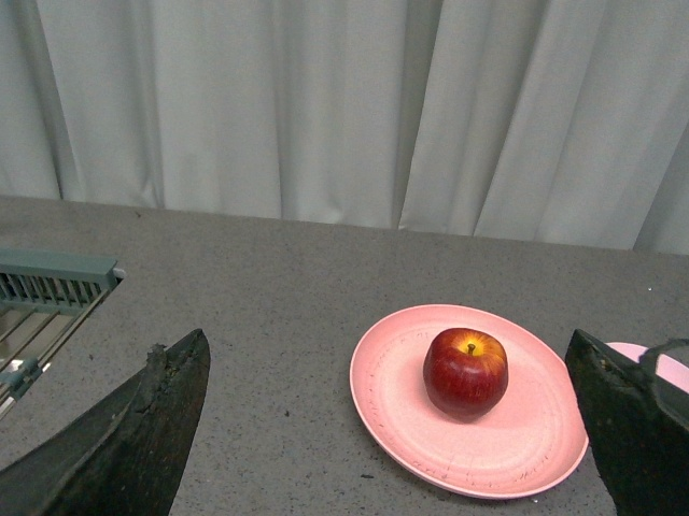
Find the distance between point (612, 97) and the camera.
A) 39 inches B) 23 inches C) 113 inches D) 67 inches
B

Tell me the distance between the camera and point (429, 41).
A) 23 inches B) 59 inches C) 37 inches D) 15 inches
A

is the camera less than 34 inches away from point (45, 247)
A) Yes B) No
A

Calculate the distance from point (206, 84) to point (429, 41).
A) 13 inches B) 20 inches C) 8 inches
A

How far does point (210, 300) lie from the point of view of this shot?
A) 89 inches B) 44 inches C) 22 inches
C

I want to know how far point (421, 229) is from point (612, 97).
A) 13 inches B) 19 inches
A

Find the real distance, not the image one, between point (497, 334) and point (210, 300).
A) 14 inches B) 7 inches
A

